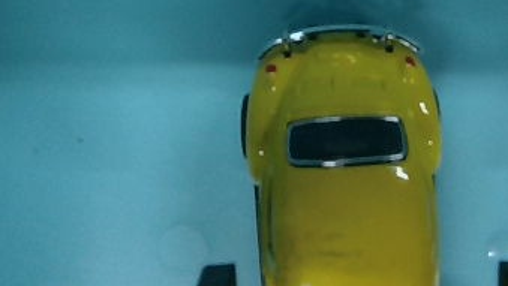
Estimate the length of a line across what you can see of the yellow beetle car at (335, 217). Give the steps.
True span ≈ 4.0 cm
Opposite edges: (258, 221), (437, 214)
Span in the image = √((437 − 258)² + (221 − 214)²) = 179 px
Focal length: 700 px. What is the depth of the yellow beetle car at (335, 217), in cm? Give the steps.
Distance from the camera = focal length × true span / span in the image = 700 × 4.0 / 179 = 15.6 cm
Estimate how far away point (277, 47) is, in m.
0.17
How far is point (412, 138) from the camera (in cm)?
15.5
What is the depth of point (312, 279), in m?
0.15
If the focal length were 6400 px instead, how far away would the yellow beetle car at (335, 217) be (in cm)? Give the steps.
Distance from the camera = focal length × true span / span in the image = 6400 × 4.0 / 179 = 143.0 cm
